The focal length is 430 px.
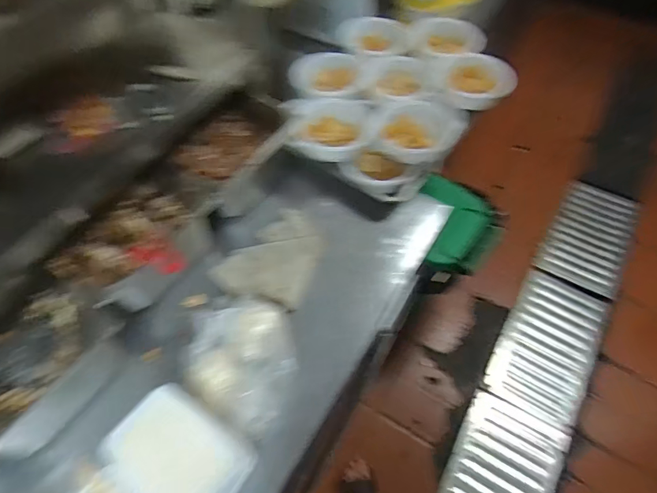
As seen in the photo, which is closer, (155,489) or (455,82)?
(155,489)

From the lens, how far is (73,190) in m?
0.704

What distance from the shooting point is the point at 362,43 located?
118.1cm

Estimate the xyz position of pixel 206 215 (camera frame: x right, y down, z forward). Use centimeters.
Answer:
(-23.2, -5.9, 81.1)

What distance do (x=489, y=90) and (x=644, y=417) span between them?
47.84 inches

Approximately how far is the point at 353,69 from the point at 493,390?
1215 mm

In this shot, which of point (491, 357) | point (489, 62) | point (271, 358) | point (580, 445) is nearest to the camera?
point (271, 358)

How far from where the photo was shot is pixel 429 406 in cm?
148.6

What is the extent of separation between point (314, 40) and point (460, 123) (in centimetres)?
48.8

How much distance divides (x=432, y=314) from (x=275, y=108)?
0.970 m

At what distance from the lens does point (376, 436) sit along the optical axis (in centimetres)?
137.4

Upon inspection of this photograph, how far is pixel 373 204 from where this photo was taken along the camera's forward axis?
0.970 m

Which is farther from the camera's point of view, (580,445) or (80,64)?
(580,445)

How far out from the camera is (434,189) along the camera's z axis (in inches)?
54.18

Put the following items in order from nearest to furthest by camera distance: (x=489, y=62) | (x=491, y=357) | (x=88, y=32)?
(x=88, y=32) → (x=489, y=62) → (x=491, y=357)

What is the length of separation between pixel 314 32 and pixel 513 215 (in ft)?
4.388

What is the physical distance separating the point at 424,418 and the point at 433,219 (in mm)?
859

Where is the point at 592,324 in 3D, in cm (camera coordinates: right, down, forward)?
(99.0, 29.2, 160.3)

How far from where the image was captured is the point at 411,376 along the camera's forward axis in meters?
1.553

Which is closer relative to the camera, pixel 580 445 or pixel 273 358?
pixel 273 358

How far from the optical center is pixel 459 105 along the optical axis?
1.010m

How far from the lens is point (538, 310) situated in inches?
66.72

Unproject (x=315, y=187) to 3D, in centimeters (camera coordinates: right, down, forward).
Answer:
(-3.1, -13.9, 101.2)
